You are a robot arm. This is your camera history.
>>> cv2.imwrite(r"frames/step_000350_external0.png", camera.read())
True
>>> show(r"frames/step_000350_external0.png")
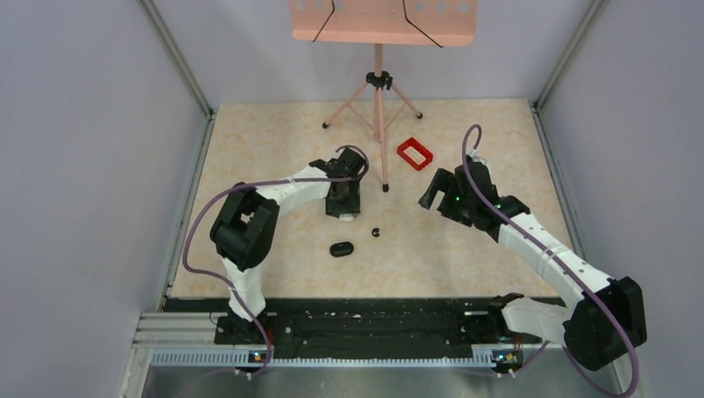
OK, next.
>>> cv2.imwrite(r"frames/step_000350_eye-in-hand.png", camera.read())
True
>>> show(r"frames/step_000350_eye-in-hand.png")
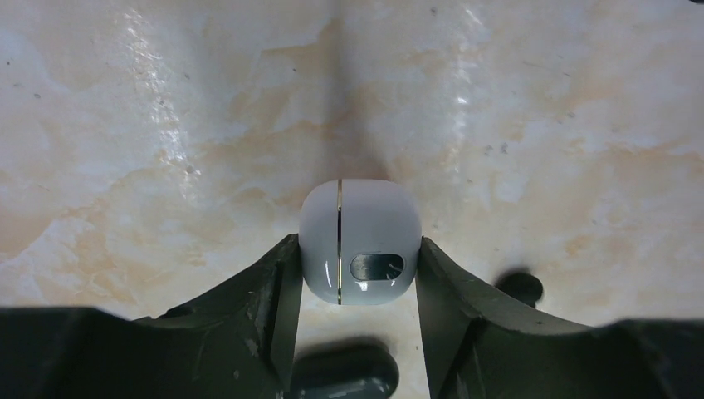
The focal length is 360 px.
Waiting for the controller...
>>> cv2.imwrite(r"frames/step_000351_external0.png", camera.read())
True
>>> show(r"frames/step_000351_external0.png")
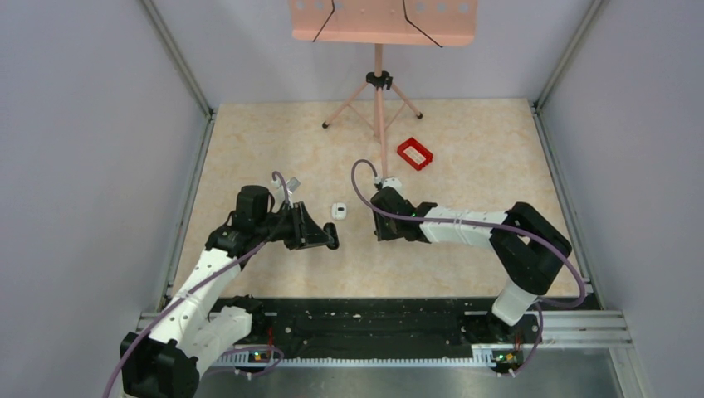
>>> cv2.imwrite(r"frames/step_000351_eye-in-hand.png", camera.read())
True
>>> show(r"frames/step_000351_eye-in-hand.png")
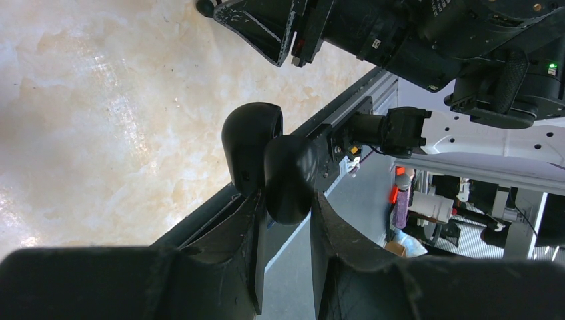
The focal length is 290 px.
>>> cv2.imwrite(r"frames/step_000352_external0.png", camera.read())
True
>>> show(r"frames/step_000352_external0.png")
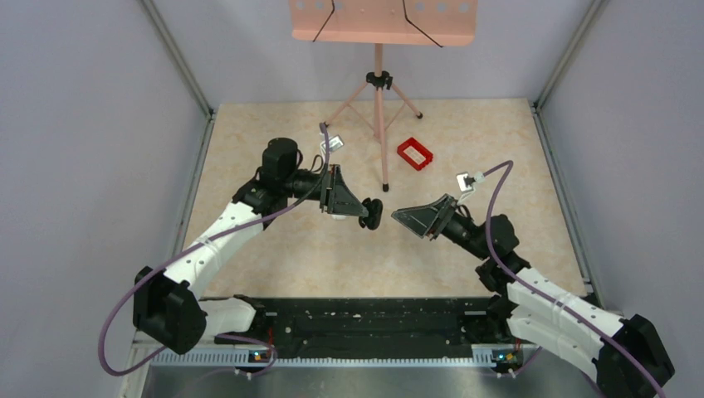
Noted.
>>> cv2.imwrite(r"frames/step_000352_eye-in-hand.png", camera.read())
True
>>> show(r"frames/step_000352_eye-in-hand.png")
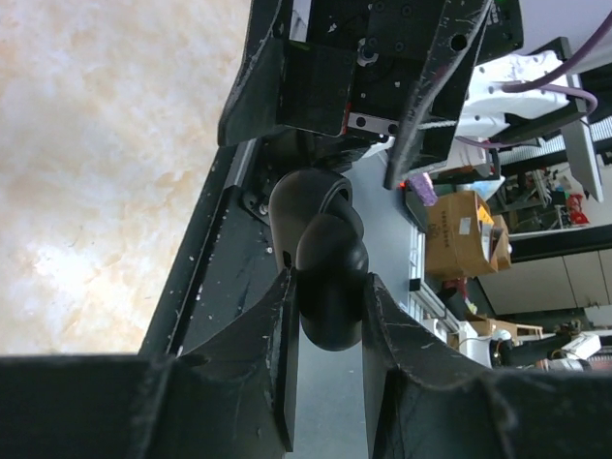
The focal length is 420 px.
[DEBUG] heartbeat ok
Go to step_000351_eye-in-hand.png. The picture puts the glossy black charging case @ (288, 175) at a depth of 11 cm.
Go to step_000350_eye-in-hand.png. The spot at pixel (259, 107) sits 13 cm from the camera.
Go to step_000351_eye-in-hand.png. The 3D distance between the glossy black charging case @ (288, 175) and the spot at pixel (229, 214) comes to 26 cm.
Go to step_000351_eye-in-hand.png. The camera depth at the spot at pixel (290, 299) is 50 cm.
